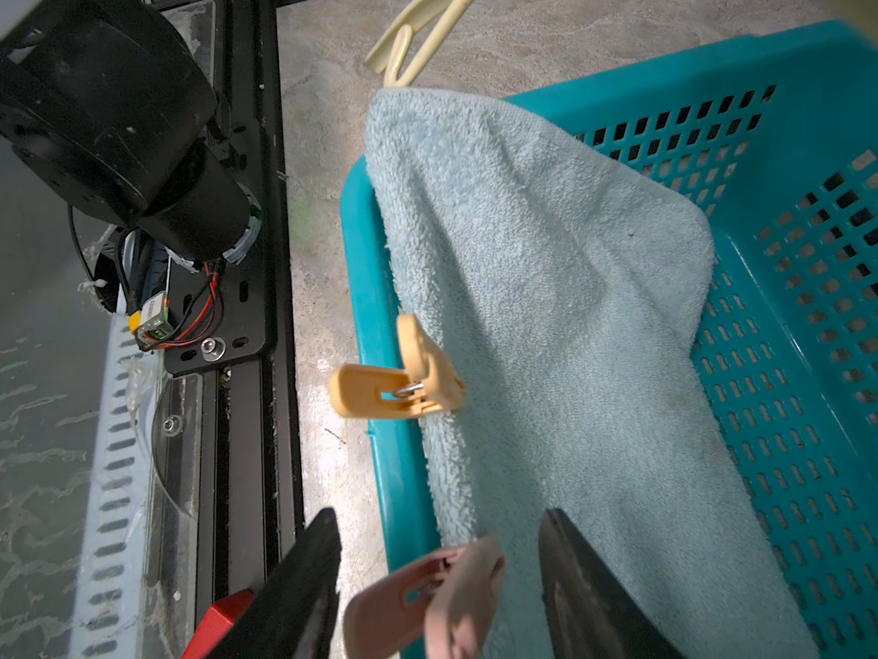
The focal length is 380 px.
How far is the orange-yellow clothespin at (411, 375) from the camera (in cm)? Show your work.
Real size: about 3.0 cm
Opposite edges: (359, 417), (443, 351)
Apparent size = sqrt((443 - 359)^2 + (417 - 351)^2) = 107 px
Depth = focal length * real size / apparent size = 380 * 3.0 / 107 = 10.7 cm
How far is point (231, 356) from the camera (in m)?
0.246
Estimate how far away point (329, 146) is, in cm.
31.8
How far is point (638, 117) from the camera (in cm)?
19.2
